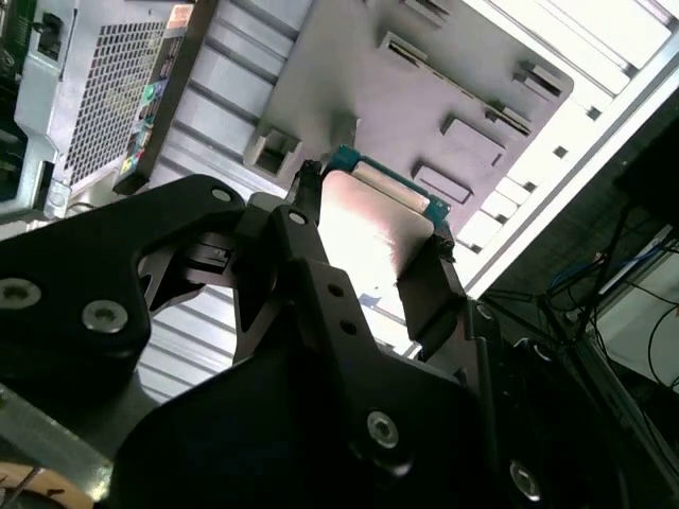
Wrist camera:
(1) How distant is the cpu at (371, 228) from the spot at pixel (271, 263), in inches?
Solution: 2.2 inches
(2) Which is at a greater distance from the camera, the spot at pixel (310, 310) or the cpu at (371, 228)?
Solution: the cpu at (371, 228)
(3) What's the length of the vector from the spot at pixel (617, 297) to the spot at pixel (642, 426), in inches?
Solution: 16.4 inches
